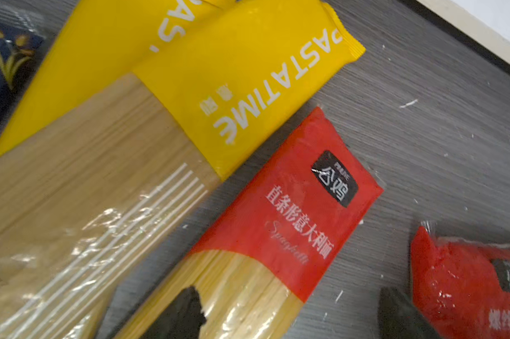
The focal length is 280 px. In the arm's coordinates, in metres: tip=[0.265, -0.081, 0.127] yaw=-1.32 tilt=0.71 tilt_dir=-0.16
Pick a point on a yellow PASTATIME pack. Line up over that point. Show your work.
Yellow PASTATIME pack: pixel (261, 56)
Spot straight below the gripper: (239, 255)
Error right in the image ≈ 0.009 m
Error up in the image ≈ 0.121 m
Image right, in the arm's axes = (cos(yaw), sin(yaw)) = (cos(-1.32), sin(-1.32)) = (0.248, -0.969)
Image up, in the arm's axes = (-sin(yaw), cos(yaw)) = (0.969, 0.248)
Move = error right × image right + error up × image up = 0.009 × (0.248, -0.969) + 0.121 × (0.969, 0.248) = (0.119, 0.021) m
Target = tip + move = (0.265, -0.081) + (0.119, 0.021) = (0.384, -0.060) m
Length of the move = √(0.119² + 0.021²) = 0.121 m
Lined up before moving (within 0.02 m)? 0.121 ≥ 0.02, so no
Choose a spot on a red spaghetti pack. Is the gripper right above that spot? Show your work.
Red spaghetti pack: pixel (498, 297)
Spot straight below the gripper: (239, 255)
Error right in the image ≈ 0.200 m
Error up in the image ≈ -0.039 m
Image right, in the arm's axes = (cos(yaw), sin(yaw)) = (cos(-1.32), sin(-1.32)) = (0.248, -0.969)
Image up, in the arm's axes = (-sin(yaw), cos(yaw)) = (0.969, 0.248)
Move = error right × image right + error up × image up = 0.200 × (0.248, -0.969) + (-0.039) × (0.969, 0.248) = (0.012, -0.203) m
Target = tip + move = (0.265, -0.081) + (0.012, -0.203) = (0.277, -0.284) m
Length of the move = √(0.012² + (-0.203)²) = 0.203 m
Lined up (within 0.02 m)? 0.203 ≥ 0.02, so no
